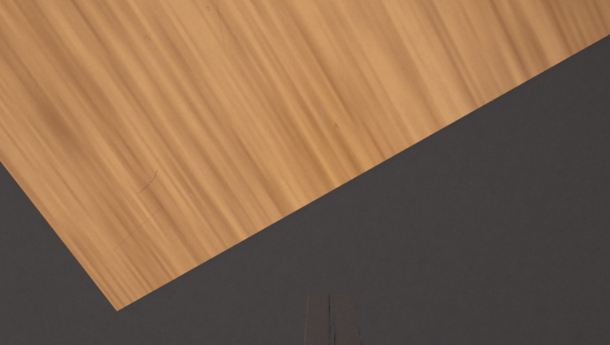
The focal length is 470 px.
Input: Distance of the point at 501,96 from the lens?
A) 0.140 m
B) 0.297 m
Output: A)
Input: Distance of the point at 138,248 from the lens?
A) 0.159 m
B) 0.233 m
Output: A)
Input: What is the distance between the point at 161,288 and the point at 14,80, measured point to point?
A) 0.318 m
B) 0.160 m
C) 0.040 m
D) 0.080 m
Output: D)
